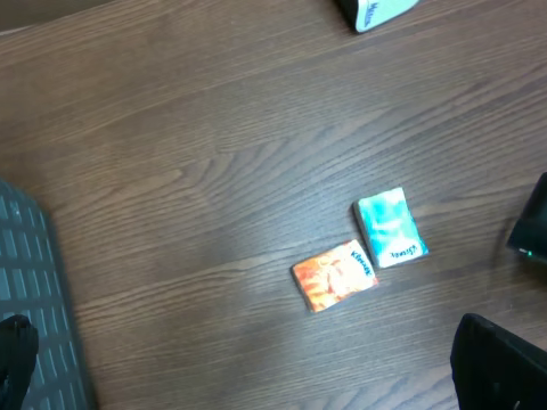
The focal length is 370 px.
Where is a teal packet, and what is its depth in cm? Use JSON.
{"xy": [394, 243], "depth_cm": 37.5}
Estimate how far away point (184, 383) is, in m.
0.402
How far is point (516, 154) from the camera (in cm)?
40.8
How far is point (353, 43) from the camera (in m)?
0.448
